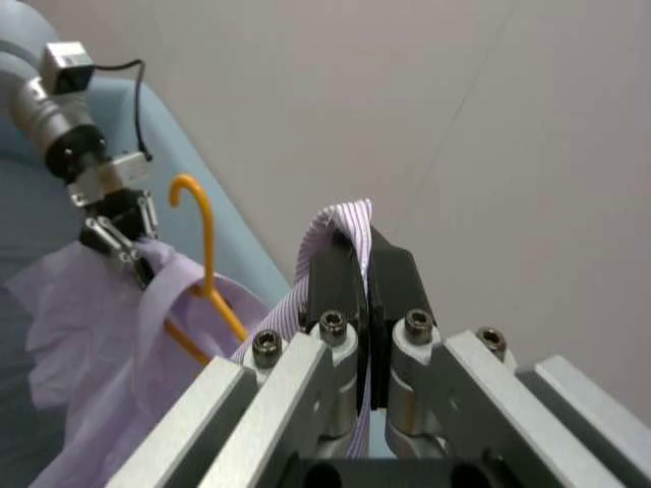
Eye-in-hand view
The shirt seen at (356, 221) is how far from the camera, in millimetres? About 127 mm.
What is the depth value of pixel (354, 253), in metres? Looks like 0.123 m.
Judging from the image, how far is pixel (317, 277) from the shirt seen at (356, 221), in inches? I get 1.0 in.
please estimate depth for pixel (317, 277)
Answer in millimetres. It's roughly 114 mm from the lens.
